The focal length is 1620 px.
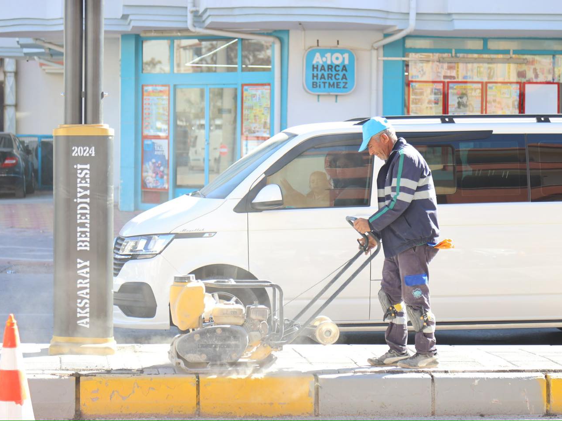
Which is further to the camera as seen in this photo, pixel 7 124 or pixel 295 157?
pixel 7 124

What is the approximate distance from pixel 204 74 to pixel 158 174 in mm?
2367

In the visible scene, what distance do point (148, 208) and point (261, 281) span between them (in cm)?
2397

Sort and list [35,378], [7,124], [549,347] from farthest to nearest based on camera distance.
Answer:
[7,124]
[549,347]
[35,378]

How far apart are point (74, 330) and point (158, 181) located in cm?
2292

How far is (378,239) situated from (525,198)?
305 cm

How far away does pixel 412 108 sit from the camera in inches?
1260

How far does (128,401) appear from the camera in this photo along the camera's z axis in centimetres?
955

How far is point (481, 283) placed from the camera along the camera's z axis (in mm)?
13088

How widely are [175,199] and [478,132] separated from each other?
266 cm

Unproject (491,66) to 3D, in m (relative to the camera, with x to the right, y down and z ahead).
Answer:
(4.14, -2.83, 31.97)

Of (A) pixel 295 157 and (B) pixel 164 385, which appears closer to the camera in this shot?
(B) pixel 164 385

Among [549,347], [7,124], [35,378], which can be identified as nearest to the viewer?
[35,378]

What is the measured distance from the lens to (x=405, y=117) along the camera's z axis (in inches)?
542

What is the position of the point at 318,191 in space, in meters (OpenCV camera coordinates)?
(0.30, -0.15, 12.95)

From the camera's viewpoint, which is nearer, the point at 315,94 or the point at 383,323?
the point at 383,323

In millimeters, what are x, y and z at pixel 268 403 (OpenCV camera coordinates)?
(-73, 1161, 9750)

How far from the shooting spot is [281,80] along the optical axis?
104ft

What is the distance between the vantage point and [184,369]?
998 centimetres

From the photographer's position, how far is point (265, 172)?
42.3ft

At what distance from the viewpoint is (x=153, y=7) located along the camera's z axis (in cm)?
3095

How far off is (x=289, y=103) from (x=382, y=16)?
2.94 meters

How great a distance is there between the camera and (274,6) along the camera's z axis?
94.6 ft
